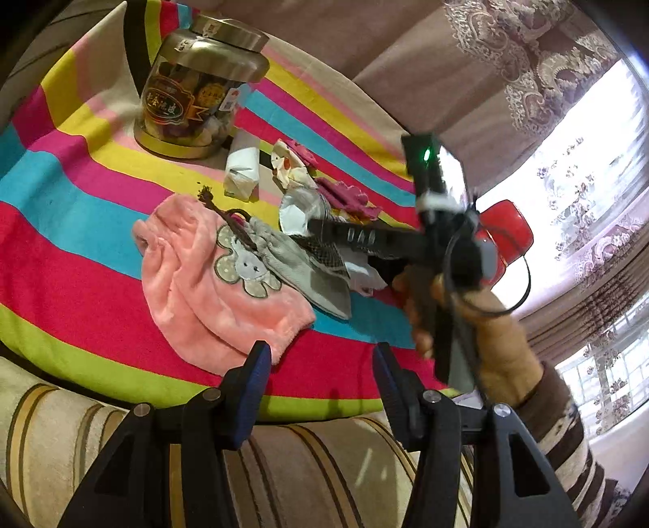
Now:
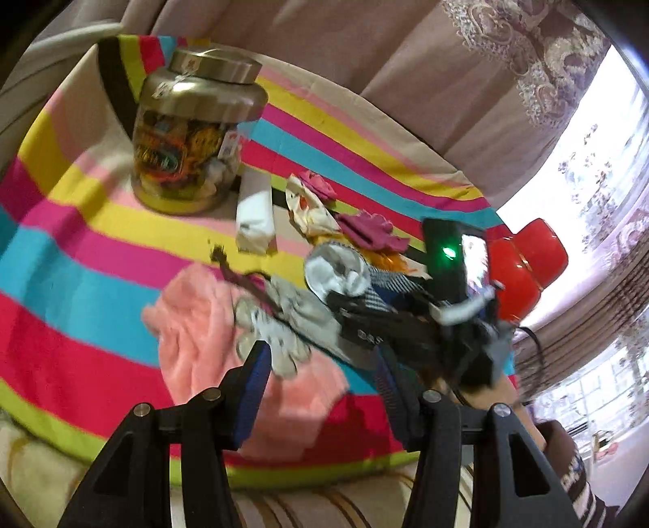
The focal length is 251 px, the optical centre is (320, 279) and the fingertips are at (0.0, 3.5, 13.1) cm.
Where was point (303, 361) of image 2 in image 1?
[273, 290]
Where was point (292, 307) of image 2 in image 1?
[266, 246]
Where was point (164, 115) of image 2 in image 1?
[180, 67]
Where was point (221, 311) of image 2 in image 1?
[206, 229]
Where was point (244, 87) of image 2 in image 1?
[252, 53]
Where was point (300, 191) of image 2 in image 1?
[285, 153]
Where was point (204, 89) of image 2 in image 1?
[218, 49]
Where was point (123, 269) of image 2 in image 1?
[118, 195]
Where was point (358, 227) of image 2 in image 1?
[335, 190]
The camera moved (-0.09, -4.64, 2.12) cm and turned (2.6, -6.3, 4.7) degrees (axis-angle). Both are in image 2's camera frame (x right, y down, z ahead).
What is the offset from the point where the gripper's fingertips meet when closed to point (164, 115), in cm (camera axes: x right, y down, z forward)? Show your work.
Match in image 1: (180, 67)
Lens distortion: too large to triangulate
Depth ≈ 15.0 cm
Right of the camera ≈ -13.4 cm
Down from the camera ≈ -14.1 cm
Offset = (right, down, depth) − fingertips = (-13.4, -14.1, 15.0) − (0.0, 3.5, 13.1) = (-13.4, -17.6, 1.9) cm
If I closed now, would that point be between the fingertips? no
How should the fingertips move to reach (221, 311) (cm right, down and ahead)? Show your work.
Match in image 1: (206, 229)
Lens distortion: too large to triangulate
Depth ≈ 16.7 cm
Right of the camera ≈ -7.0 cm
Down from the camera ≈ 2.3 cm
Offset = (right, down, depth) − fingertips = (-7.0, 2.3, 16.7) − (0.0, 3.5, 13.1) = (-7.0, -1.2, 3.6) cm
If I closed now, would that point be between the fingertips? no
